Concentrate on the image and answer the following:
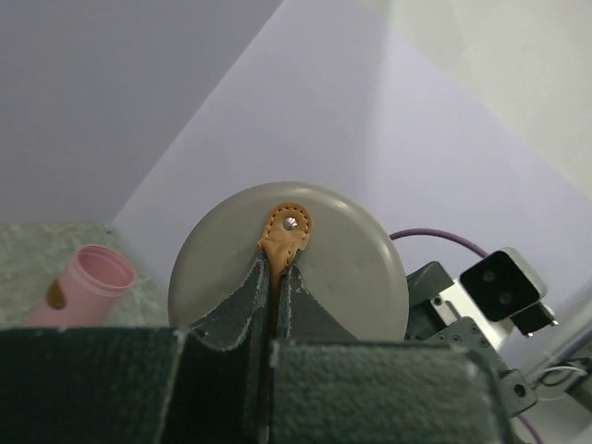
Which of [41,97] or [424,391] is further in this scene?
[41,97]

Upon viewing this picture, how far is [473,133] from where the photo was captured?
33.24 inches

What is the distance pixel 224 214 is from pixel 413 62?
863 mm

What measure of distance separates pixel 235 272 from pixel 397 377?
126 millimetres

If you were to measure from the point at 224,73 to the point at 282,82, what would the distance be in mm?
162

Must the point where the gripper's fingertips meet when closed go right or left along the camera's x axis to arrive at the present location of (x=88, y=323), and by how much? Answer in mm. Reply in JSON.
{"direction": "left", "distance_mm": 344}

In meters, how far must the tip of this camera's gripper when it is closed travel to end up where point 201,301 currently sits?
0.04

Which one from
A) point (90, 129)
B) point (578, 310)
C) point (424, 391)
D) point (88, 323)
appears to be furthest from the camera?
point (578, 310)

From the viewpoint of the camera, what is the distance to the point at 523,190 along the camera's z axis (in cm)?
82.6

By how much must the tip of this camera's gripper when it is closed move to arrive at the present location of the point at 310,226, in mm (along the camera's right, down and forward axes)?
(12, -17, 3)

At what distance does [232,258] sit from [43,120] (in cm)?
68.5

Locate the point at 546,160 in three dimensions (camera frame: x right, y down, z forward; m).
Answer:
(0.574, -0.146, 0.818)

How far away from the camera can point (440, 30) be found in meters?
0.86

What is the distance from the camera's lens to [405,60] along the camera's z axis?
868 millimetres

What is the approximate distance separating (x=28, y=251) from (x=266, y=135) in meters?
0.59

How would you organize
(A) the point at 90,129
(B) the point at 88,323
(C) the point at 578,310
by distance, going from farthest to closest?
1. (C) the point at 578,310
2. (A) the point at 90,129
3. (B) the point at 88,323

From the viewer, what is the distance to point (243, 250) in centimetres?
15.4

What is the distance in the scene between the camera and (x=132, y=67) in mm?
716

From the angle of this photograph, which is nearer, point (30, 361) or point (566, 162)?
point (30, 361)

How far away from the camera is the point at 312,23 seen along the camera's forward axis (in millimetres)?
908

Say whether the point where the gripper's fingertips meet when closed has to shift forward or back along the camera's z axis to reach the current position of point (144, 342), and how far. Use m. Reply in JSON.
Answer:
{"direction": "back", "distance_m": 0.116}

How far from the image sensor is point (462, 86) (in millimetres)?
849

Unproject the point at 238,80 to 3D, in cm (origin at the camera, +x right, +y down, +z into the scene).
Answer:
(-14.9, -37.8, 95.0)

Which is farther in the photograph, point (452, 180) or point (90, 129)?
point (452, 180)

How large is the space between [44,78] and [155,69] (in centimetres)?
22.6

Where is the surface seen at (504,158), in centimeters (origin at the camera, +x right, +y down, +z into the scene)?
(48.7, -15.2, 83.3)

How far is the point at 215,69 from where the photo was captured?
91.9 cm
